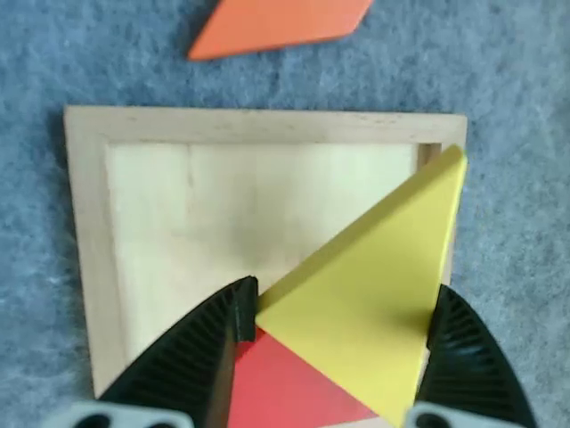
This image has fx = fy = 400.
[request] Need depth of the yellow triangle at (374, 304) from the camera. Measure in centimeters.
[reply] About 10.8 cm.
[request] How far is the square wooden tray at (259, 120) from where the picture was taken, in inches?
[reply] Its depth is about 4.5 in.
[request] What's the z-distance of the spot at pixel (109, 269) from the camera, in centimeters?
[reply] About 11.2 cm from the camera.
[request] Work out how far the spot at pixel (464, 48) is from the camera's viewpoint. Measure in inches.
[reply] 5.4 in, roughly.
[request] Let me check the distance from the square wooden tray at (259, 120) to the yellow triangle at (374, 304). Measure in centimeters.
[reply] Roughly 6.0 cm.
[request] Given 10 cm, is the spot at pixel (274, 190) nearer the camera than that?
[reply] no
